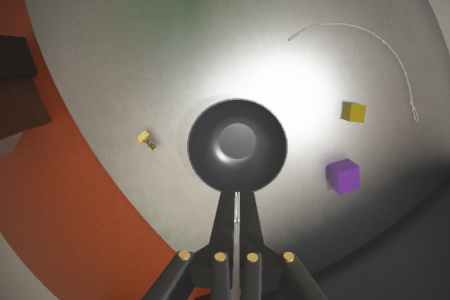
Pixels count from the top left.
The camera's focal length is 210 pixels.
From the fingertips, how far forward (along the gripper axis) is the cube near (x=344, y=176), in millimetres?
234 mm.
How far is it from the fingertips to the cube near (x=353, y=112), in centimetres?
34.4 cm.
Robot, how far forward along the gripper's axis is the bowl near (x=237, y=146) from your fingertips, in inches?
11.1 in.
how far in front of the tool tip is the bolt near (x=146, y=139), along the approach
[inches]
10.5 in.
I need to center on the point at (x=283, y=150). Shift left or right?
Right.
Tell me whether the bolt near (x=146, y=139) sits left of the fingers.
Yes.
